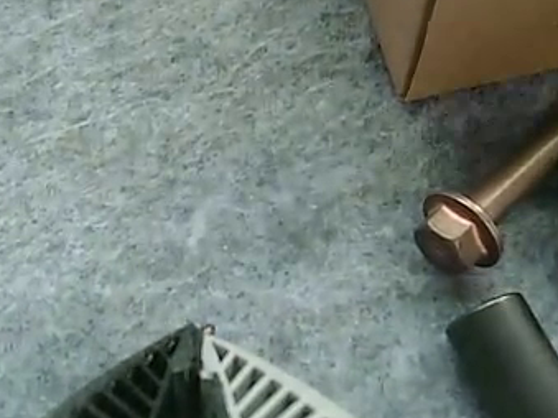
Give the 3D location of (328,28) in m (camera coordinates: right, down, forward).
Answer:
(0.013, -0.048, 0.200)

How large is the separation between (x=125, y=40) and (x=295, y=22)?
0.046 meters

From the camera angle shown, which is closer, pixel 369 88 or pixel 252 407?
pixel 252 407

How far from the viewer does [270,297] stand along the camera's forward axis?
0.560 feet

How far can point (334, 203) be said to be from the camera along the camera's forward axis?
0.180 meters

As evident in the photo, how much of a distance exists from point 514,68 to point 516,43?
11 mm

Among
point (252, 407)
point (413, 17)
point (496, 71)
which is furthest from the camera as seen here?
point (496, 71)

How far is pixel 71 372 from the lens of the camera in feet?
0.541

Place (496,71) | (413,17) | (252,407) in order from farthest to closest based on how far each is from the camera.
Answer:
(496,71), (413,17), (252,407)

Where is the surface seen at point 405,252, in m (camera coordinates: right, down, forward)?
(0.029, 0.010, 0.174)

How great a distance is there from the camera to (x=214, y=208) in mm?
180

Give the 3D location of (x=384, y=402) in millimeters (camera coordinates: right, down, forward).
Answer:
(23, 42, 161)

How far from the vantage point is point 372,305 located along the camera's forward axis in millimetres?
170

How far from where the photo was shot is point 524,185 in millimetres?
169

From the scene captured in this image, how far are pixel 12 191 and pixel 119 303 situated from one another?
41 millimetres

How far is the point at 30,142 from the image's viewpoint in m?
0.189

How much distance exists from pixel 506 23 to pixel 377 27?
0.037 metres

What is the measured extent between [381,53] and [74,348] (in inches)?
4.20

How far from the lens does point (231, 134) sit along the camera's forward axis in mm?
188

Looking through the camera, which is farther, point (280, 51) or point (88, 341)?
point (280, 51)

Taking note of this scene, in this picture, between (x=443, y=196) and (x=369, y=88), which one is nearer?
(x=443, y=196)

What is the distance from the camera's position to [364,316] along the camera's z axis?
16.9 cm
